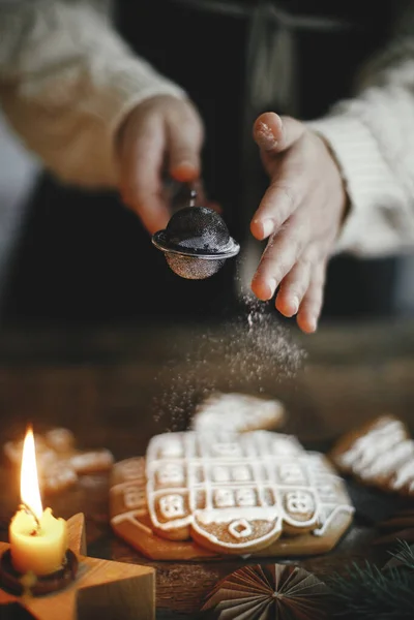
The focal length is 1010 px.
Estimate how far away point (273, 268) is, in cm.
70.3
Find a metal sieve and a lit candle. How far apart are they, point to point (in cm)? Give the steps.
Metal sieve: pixel (196, 242), depth: about 66.5 cm
Lit candle: pixel (35, 524), depth: about 66.3 cm
Difference across the image: about 21.4 cm
Depth difference = 66.5 - 66.3 = 0.2 cm
Total distance = sqrt(difference across the image^2 + depth difference^2) = sqrt(21.4^2 + 0.2^2) = 21.4 cm
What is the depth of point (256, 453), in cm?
86.8
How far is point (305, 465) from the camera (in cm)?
85.6
